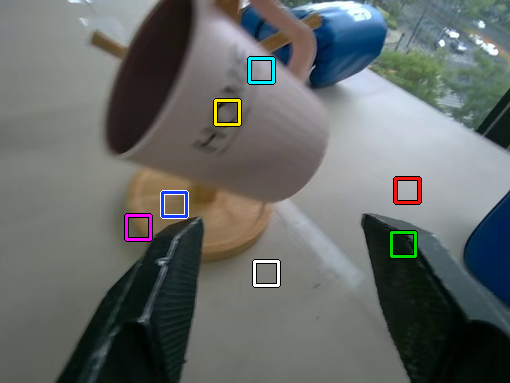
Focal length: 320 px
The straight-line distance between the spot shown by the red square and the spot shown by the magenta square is 26.2 cm.
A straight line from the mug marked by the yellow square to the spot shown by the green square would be 8.8 cm long.
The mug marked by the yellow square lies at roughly 13.4 cm from the camera.
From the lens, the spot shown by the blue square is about 25.0 cm away.
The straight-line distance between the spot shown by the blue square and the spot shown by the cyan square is 14.2 cm.
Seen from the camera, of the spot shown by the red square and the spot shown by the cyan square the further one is the spot shown by the red square.
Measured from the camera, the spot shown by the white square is 23.1 cm away.
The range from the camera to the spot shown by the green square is 7.6 cm.
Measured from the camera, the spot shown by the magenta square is 23.3 cm away.
